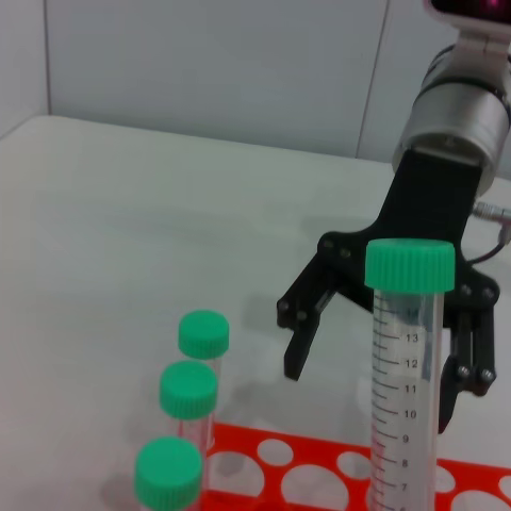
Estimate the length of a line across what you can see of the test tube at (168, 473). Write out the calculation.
Physical size ≈ 2.0 cm
Edge pixels: (135, 473), (201, 473)
Size in pixels = 201 − 135 = 66 px
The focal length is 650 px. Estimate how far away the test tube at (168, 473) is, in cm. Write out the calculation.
Distance = focal length × physical size / size in pixels = 650 × 2.0 / 66 = 19.7 cm
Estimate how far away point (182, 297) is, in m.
0.482
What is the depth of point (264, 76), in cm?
74.0
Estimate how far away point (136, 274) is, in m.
0.503
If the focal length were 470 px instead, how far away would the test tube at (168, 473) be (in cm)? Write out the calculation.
Distance = focal length × physical size / size in pixels = 470 × 2.0 / 66 = 14.2 cm
